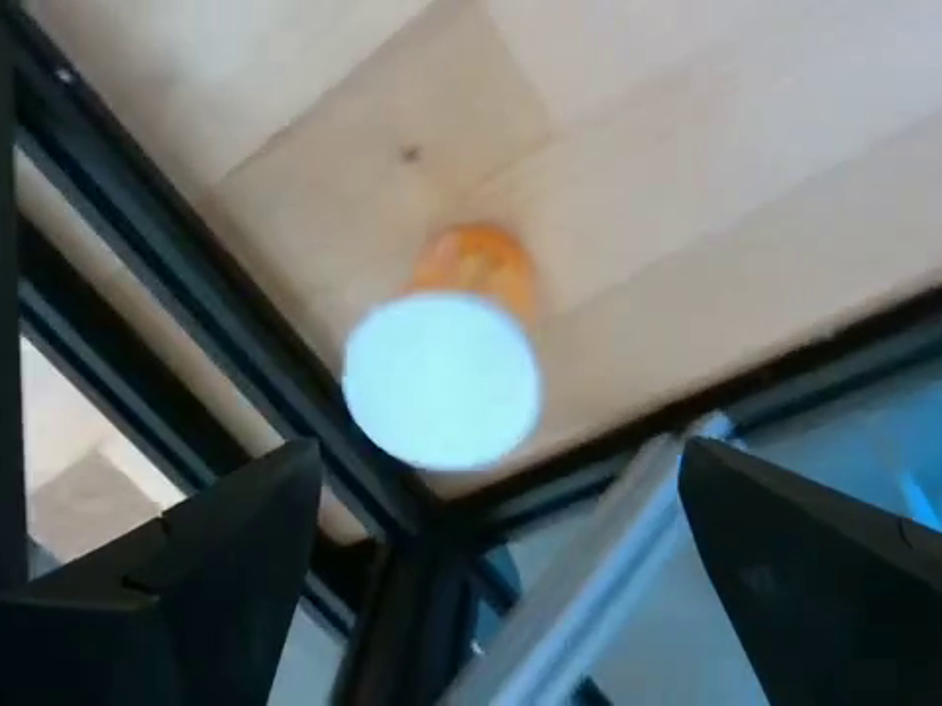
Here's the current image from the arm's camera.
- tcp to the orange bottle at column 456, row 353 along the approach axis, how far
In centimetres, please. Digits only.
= 3.4
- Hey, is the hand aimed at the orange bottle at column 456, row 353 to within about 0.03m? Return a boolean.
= true
